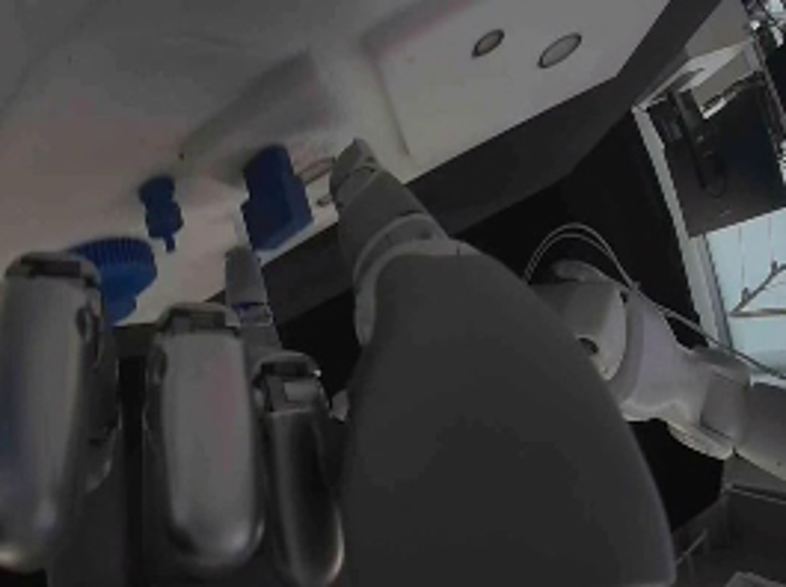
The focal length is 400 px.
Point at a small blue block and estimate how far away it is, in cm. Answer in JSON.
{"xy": [277, 206], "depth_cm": 13.2}
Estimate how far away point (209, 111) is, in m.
0.115
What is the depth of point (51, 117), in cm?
8.1
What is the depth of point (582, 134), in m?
0.360
